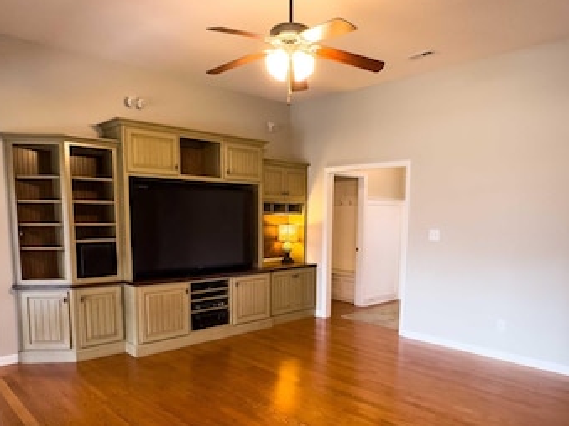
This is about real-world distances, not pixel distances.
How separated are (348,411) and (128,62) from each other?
409 cm

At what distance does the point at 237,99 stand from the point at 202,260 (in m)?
2.19

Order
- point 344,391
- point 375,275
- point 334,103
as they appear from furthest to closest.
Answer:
point 375,275
point 334,103
point 344,391

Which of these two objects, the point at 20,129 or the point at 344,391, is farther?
the point at 20,129

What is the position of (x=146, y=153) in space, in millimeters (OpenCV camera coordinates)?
(-1379, -555, 4662)

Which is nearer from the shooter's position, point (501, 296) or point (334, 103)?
point (501, 296)

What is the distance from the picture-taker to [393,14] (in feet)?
12.1

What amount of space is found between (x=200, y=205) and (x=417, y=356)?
285 cm

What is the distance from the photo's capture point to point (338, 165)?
19.8 feet

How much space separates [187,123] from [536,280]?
13.5ft

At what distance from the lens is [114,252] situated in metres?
4.56

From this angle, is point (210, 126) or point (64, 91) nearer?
point (64, 91)

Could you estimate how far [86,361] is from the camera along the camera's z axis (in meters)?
4.20

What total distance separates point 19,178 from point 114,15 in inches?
67.7

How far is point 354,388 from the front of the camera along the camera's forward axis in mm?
3569

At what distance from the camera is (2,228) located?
164 inches

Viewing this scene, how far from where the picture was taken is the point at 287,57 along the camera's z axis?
3053mm

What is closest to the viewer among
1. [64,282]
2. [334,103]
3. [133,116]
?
[64,282]

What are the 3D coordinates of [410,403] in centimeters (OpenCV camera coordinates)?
(96, 147, 328)

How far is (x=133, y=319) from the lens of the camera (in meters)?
4.40

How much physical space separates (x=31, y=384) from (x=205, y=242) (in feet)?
7.40

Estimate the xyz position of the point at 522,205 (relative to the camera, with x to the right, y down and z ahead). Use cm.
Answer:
(227, -4, 434)

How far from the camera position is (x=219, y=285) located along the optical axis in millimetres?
5136
